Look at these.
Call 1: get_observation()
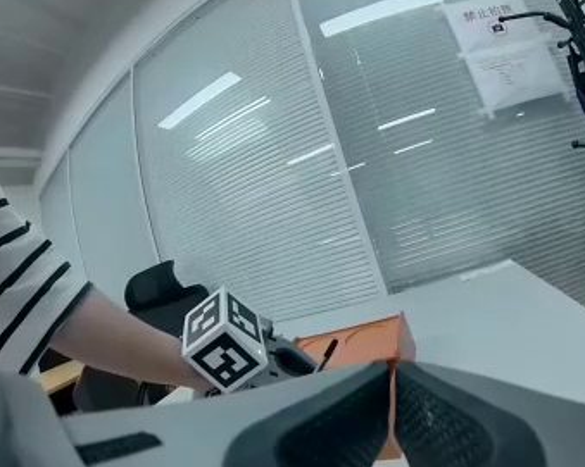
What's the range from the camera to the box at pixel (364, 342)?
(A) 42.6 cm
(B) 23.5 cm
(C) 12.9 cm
(A)

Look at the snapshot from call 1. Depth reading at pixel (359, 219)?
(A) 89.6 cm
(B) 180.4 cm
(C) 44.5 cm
(A)

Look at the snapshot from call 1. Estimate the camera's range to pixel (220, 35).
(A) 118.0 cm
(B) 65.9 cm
(A)

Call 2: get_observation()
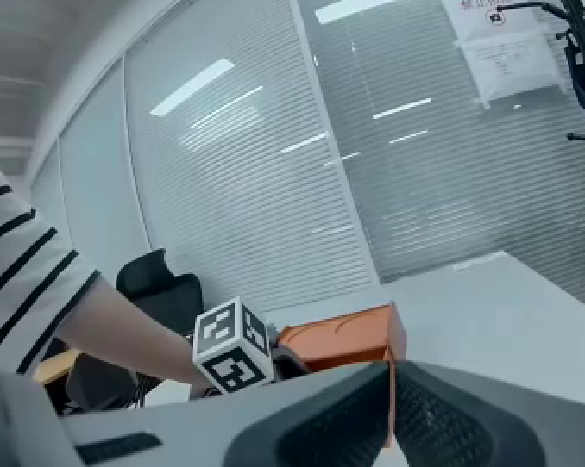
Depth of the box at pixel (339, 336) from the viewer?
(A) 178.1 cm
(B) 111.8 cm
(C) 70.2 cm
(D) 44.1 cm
(D)

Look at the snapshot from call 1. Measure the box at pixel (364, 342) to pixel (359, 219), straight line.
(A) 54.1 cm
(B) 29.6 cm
(A)

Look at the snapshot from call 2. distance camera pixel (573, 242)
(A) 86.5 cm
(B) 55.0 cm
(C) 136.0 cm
(B)

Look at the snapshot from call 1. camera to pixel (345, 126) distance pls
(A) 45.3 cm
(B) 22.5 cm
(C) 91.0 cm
(C)

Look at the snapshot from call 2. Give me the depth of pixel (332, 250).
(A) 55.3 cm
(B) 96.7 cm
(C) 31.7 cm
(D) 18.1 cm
(B)

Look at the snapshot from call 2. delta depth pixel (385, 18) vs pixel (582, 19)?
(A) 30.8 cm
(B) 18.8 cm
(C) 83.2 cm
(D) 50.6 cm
(D)

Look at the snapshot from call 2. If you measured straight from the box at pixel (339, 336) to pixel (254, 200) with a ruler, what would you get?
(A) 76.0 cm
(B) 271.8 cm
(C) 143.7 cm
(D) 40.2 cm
(A)

